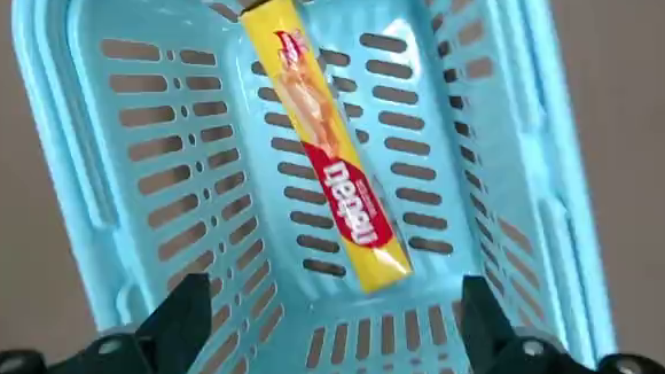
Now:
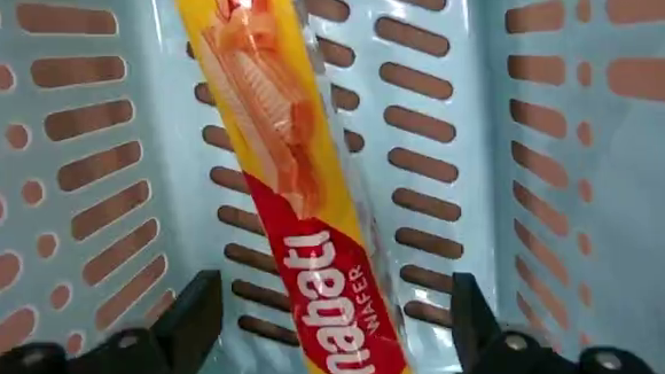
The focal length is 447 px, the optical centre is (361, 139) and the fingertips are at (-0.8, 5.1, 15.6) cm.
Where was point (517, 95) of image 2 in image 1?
[449, 93]
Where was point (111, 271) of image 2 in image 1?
[234, 216]
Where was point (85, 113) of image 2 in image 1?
[213, 130]
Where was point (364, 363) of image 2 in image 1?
[370, 232]
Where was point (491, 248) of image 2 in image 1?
[458, 194]
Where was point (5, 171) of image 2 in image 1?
[189, 154]
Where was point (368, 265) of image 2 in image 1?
[366, 180]
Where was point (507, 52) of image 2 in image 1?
[441, 69]
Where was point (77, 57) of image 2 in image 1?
[207, 102]
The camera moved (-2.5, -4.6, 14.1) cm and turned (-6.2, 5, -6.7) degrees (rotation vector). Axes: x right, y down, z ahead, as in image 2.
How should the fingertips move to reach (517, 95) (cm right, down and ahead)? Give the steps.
Same point in image 1: (449, 93)
Lens distortion: small
Corrected for the turn = (449, 93) rotated by (6.2, -5, 6.7) degrees = (418, 53)
Parallax in x = 418 − 517 = -99 px
Pixels from centre = 418 − 361 = 57 px
Depth = (focal length × move right − pixels from centre × move ahead) / parallax = (447 × (-2.5) − 57 × 14.1) / (-99) = (-1117.5 − 803.7) / (-99) = -1921.2 / (-99) = 19.4 cm
Right of the camera = (x − centre x) × depth / focal length = (517 − 361) × 19.4 / 447 = 6.8 cm
Down from the camera = (y − centre y) × depth / focal length = (95 − 139) × 19.4 / 447 = -1.9 cm
Offset = (right, down, depth) − fingertips = (6.8, -1.9, 19.4) − (-0.8, 5.1, 15.6) = (7.6, -7.0, 3.8) cm
Between the fingers? no
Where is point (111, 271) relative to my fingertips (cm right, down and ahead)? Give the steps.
Same point in image 1: (234, 216)
Lens distortion: small
Corrected for the turn = (234, 216) rotated by (6.2, -5, 6.7) degrees = (187, 151)
Parallax in y = 151 − 271 = -120 px
Pixels from centre = 151 − 139 = 12 px
Depth = (focal length × move down − pixels from centre × move ahead) / parallax = (447 × (-4.6) − 12 × 14.1) / (-120) = (-2056.2 − 169.2) / (-120) = -2225.4 / (-120) = 18.5 cm
Right of the camera = (x − centre x) × depth / focal length = (111 − 361) × 18.5 / 447 = -10.3 cm
Down from the camera = (y − centre y) × depth / focal length = (271 − 139) × 18.5 / 447 = 5.5 cm
Offset = (right, down, depth) − fingertips = (-10.3, 5.5, 18.5) − (-0.8, 5.1, 15.6) = (-9.5, 0.4, 2.9) cm
Between the fingers? no
